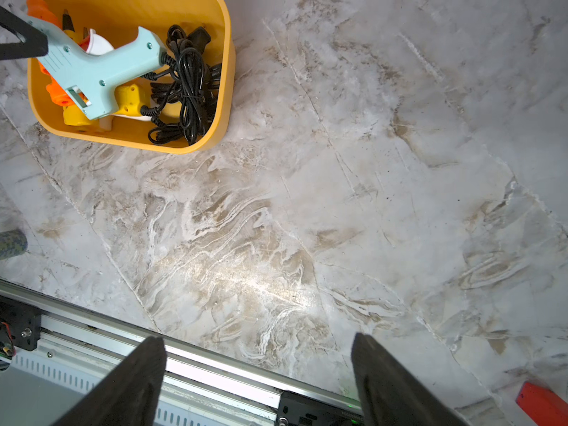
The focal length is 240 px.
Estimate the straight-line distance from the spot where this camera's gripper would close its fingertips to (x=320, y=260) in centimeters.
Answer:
22.7

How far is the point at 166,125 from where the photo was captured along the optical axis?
29.0 cm

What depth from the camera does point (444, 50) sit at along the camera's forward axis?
28.1 centimetres

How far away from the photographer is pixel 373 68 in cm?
28.7

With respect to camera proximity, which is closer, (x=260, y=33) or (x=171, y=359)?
(x=260, y=33)

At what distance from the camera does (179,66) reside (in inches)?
9.44

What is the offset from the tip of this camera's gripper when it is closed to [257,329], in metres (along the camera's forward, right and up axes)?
(0.236, -0.029, -0.101)

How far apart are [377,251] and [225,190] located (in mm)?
206

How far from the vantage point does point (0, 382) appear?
0.379 metres

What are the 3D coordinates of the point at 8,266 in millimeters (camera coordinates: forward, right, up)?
(354, -464, -84)

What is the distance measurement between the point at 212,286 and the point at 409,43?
36.7 centimetres

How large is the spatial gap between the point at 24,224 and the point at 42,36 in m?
0.308

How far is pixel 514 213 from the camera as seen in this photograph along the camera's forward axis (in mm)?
295

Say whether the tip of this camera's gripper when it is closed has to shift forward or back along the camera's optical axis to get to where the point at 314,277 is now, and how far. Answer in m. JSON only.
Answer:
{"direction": "forward", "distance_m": 0.223}

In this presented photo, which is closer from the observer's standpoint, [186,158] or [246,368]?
[186,158]

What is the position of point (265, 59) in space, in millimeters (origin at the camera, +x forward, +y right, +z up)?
(294, -24, 177)

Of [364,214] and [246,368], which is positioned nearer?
[364,214]

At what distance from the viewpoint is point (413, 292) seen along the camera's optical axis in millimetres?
312

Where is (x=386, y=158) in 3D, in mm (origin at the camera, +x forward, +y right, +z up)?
(297, 119, 61)

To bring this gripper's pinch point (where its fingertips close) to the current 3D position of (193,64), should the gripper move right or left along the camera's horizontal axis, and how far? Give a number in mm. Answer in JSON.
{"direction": "left", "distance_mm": 88}

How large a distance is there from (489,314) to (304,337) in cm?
21.9

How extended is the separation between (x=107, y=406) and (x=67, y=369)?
0.480m

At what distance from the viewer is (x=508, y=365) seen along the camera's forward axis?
31.4 centimetres

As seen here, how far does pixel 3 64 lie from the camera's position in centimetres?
31.8

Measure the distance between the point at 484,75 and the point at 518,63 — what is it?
1.23 inches
